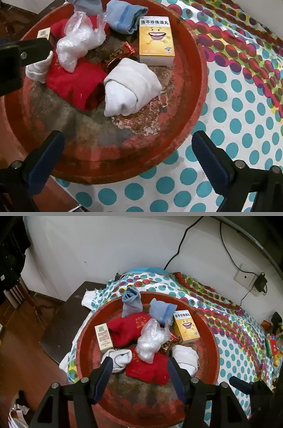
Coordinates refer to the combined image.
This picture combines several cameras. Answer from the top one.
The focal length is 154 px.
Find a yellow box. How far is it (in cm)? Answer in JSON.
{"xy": [155, 39], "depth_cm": 21.7}
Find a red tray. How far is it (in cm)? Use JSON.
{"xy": [199, 78], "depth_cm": 18.6}
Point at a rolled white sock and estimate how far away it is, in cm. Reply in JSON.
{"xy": [129, 88], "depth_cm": 16.7}
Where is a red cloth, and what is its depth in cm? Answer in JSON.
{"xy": [74, 84], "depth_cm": 18.1}
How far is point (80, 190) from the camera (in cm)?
16.4
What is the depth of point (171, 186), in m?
0.16
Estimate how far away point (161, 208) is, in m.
0.15
